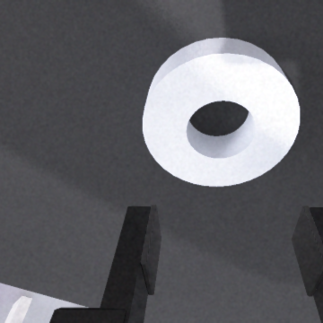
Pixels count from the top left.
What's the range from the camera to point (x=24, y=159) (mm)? approx. 173 millimetres
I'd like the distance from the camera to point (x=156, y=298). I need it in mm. approx. 286 millimetres
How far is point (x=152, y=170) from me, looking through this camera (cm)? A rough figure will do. approx. 17 centimetres
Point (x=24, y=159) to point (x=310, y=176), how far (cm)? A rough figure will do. approx. 17 centimetres
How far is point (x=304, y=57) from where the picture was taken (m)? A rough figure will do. approx. 0.12 metres
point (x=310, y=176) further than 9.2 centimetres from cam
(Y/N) Y
